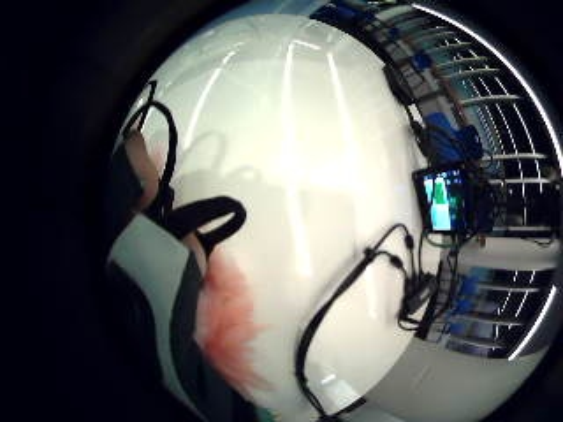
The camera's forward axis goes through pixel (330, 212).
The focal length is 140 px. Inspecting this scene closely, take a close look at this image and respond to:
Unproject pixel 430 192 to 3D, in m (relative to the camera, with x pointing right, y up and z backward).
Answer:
(0.179, 0.036, -0.217)

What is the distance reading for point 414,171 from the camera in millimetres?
234

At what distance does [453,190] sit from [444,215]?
0.049 metres

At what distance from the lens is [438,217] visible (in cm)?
21.8

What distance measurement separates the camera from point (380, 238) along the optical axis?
0.172 metres

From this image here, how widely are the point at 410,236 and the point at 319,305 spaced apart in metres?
0.181

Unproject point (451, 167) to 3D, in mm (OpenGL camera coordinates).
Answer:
(199, 74, -173)

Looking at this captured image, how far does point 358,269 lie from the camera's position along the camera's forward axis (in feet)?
0.450

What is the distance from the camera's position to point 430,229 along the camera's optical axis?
0.240 meters

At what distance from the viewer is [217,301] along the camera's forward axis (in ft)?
0.221

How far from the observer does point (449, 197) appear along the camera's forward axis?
0.191m

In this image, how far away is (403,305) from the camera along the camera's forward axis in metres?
0.205

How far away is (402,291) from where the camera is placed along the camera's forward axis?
20.6cm

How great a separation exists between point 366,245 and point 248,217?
0.404 ft

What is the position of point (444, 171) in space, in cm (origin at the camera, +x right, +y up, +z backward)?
(19.1, 6.9, -18.5)
